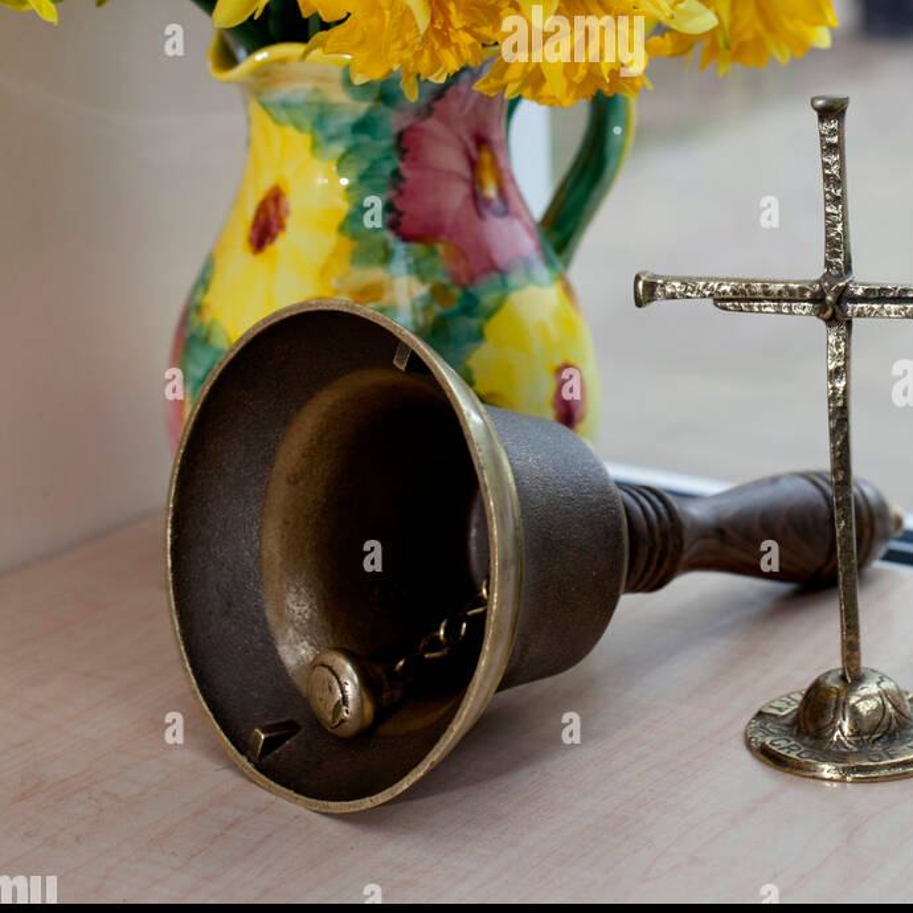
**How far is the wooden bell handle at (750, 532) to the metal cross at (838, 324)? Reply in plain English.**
approx 118 millimeters

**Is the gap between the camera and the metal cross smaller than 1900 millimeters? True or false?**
true

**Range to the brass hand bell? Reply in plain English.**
Close to 866 millimeters.

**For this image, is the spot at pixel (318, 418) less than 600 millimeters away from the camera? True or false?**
false

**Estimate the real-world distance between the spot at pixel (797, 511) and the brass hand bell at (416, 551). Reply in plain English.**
It comes to 121 millimeters.

